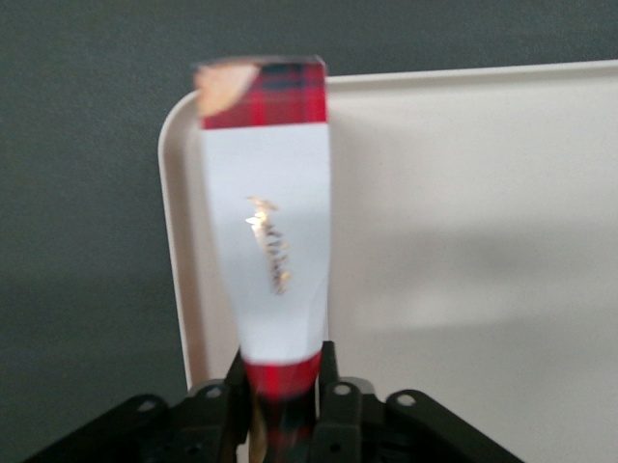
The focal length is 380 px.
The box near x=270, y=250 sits 11.5 centimetres from the camera.
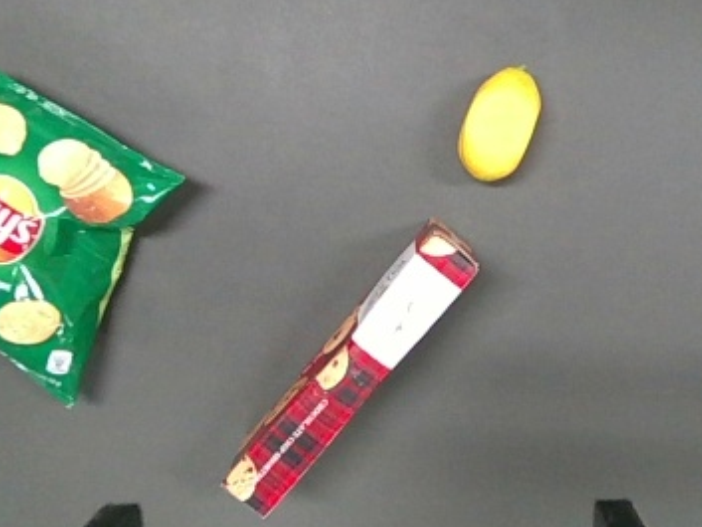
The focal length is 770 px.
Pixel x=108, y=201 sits 56.3 centimetres from the camera.
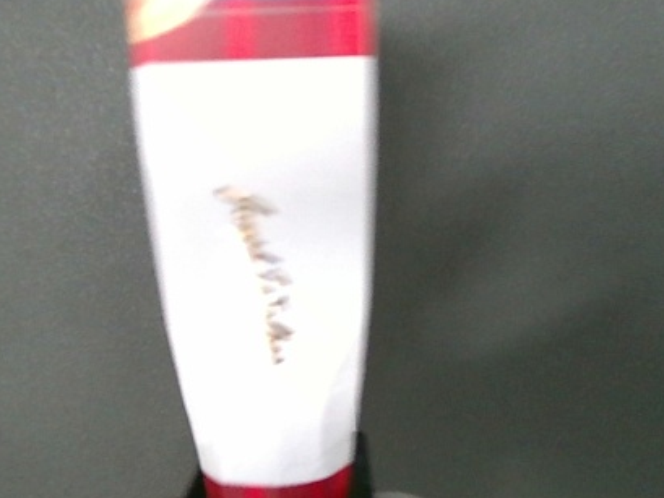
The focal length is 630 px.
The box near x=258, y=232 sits 10.7 centimetres from the camera.
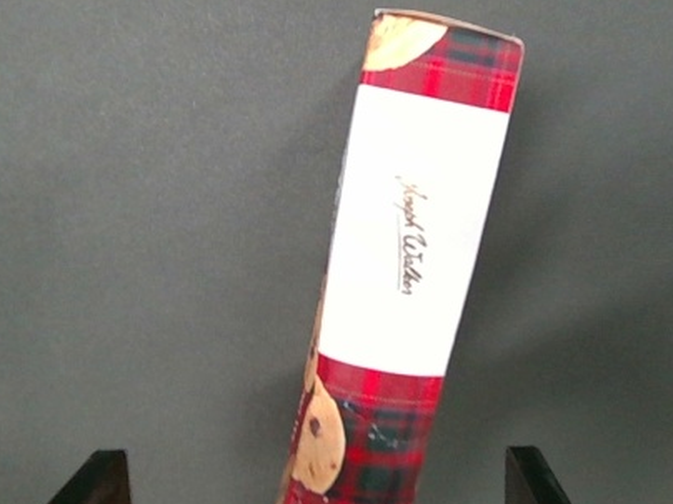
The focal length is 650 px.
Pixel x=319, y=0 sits 24.1 centimetres from the camera.
